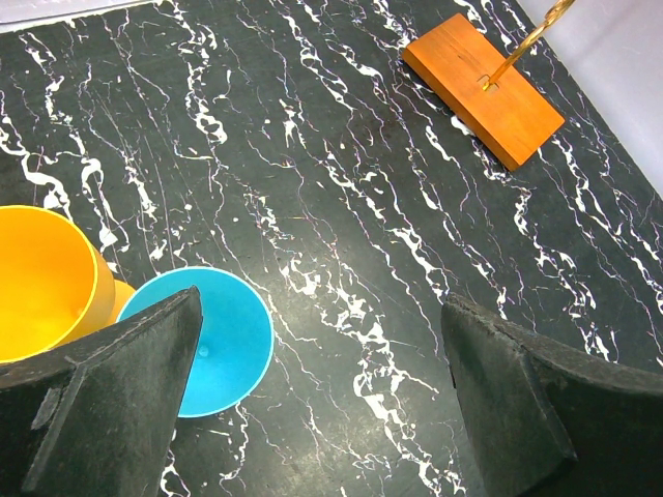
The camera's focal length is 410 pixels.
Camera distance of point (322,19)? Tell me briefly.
I'd say 528 millimetres.
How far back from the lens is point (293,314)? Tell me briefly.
The camera is 404 millimetres from point (293,314).
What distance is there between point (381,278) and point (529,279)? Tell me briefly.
They're about 191 millimetres apart.
